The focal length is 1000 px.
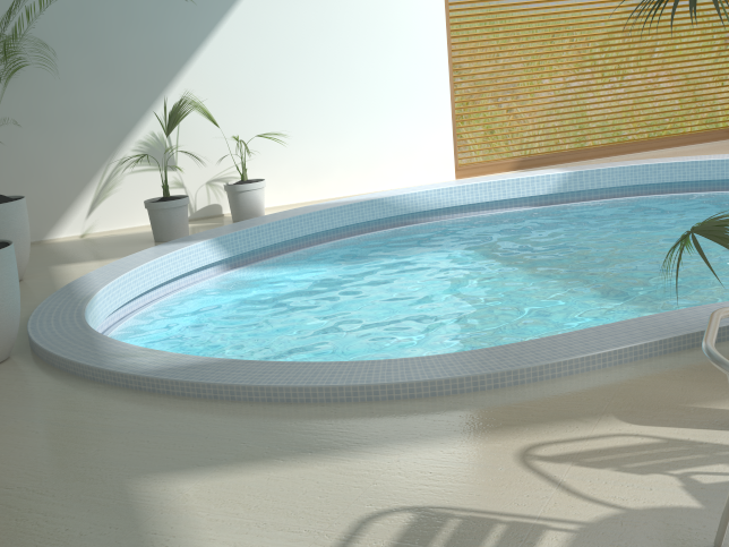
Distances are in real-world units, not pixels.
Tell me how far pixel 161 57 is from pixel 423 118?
284 cm

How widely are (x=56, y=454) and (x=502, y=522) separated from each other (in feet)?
6.27

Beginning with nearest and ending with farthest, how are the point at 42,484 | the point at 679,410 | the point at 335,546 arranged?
the point at 335,546, the point at 42,484, the point at 679,410

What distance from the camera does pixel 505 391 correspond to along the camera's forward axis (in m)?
4.36

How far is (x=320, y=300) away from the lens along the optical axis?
7.37 metres

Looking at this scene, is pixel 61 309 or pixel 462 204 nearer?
pixel 61 309

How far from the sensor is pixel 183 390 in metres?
4.62

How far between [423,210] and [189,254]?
9.34ft

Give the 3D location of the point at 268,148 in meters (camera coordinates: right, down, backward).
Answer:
(-0.98, -1.27, -10.27)

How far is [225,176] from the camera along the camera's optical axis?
33.3 ft

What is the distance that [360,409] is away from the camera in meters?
4.27

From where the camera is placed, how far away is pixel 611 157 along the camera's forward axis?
11690 millimetres

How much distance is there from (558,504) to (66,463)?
1937mm

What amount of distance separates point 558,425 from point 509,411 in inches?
9.6

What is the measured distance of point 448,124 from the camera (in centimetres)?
1093

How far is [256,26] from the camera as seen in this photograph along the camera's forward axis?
10.0 metres

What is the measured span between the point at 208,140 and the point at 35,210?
6.01ft

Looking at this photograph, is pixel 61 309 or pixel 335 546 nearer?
pixel 335 546

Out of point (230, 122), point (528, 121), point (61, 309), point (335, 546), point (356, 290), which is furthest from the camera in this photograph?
point (528, 121)

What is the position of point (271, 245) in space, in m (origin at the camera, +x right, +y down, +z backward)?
(-0.86, -0.26, -9.21)

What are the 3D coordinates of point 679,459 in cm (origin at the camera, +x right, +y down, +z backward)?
(109, 64, -353)

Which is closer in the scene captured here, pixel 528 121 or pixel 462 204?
pixel 462 204

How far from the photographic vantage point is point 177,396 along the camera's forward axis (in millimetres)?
4636
